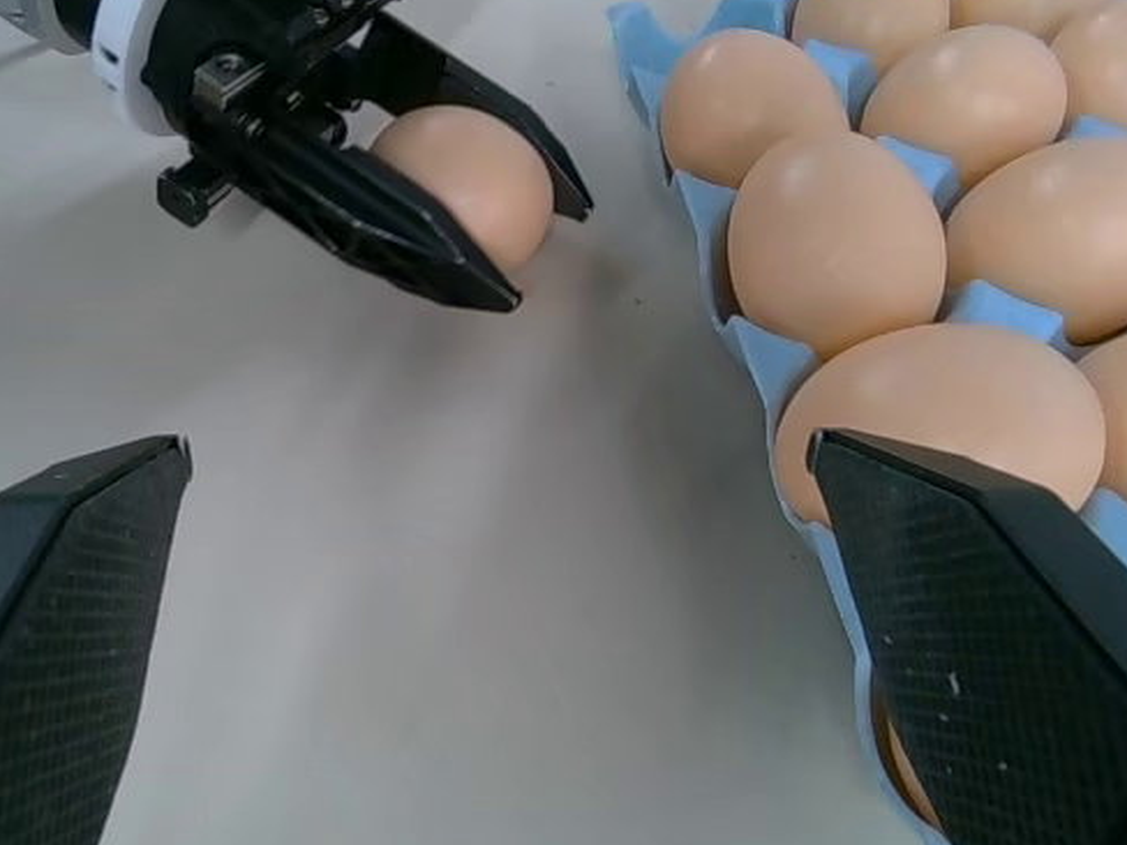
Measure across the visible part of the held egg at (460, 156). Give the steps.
Physical size ≈ 4.4 cm
Endpoints: (410, 112), (546, 233)
Size in pixels = √((546 - 410)² + (233 - 112)²) = 182 px
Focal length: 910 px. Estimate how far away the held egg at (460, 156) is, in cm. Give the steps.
Distance = focal length × physical size / size in pixels = 910 × 4.4 / 182 = 22.0 cm
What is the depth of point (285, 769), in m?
0.167
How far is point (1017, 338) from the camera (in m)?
0.147
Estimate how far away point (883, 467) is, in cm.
8.8
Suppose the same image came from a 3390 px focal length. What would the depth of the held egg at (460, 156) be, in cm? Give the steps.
Distance = focal length × physical size / size in pixels = 3390 × 4.4 / 182 = 82.0 cm
